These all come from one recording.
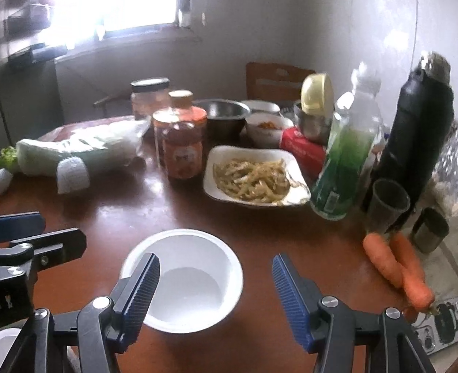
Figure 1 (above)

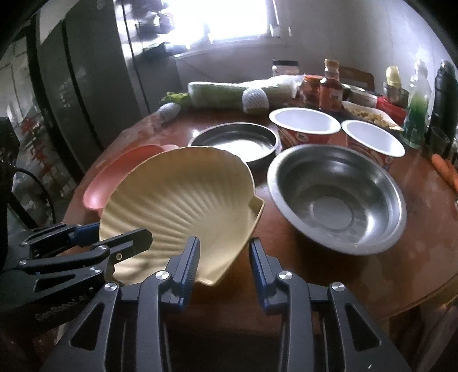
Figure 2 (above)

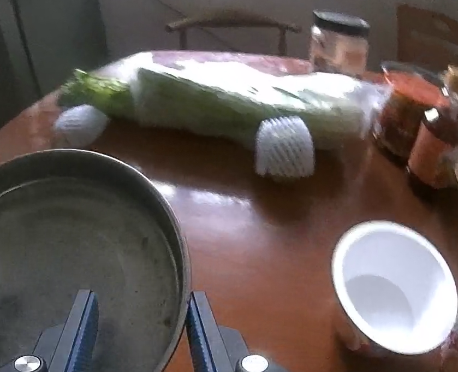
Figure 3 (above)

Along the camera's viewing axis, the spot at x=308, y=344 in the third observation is 229 millimeters out.
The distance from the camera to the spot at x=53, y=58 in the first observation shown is 749 millimeters.
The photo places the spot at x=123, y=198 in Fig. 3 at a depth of 151 millimeters.
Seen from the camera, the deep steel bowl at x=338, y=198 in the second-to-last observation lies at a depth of 177 millimeters.
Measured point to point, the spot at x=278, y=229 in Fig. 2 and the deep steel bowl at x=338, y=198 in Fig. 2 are 86 millimeters apart.
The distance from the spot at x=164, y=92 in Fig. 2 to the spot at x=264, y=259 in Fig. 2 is 1274 millimeters.
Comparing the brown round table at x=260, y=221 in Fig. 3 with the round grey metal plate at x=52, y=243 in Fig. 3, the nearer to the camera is the round grey metal plate.
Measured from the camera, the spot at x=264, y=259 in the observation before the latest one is 95 millimeters away.
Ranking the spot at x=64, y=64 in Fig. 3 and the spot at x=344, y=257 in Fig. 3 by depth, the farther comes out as the spot at x=64, y=64 in Fig. 3.
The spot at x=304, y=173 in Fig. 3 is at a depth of 336 millimeters.
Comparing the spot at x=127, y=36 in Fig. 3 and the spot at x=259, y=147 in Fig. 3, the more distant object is the spot at x=127, y=36 in Fig. 3.
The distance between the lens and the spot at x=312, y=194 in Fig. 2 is 184 millimeters.
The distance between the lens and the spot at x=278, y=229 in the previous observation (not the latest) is 166 millimeters.
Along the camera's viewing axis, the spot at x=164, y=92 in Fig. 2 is 1022 millimeters out.
